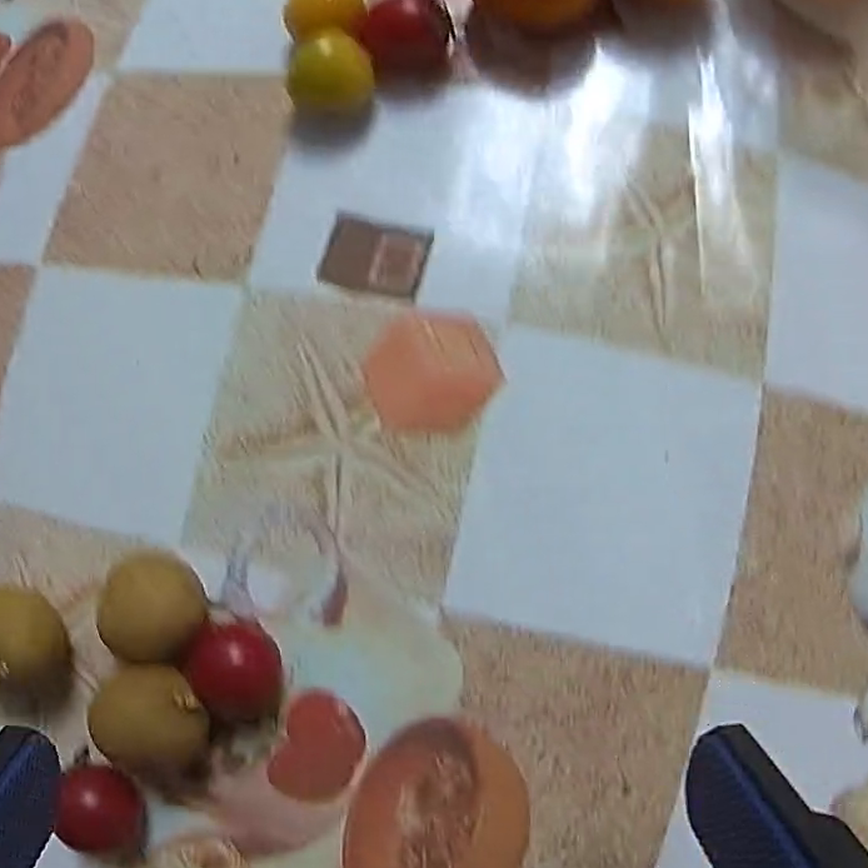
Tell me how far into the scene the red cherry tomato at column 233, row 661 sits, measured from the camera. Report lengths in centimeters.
15.8 cm.

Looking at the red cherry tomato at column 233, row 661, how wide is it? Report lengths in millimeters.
21 mm.

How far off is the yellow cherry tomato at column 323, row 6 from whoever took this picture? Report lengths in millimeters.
168 mm.

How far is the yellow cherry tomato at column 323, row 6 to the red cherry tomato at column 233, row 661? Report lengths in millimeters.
164 mm.

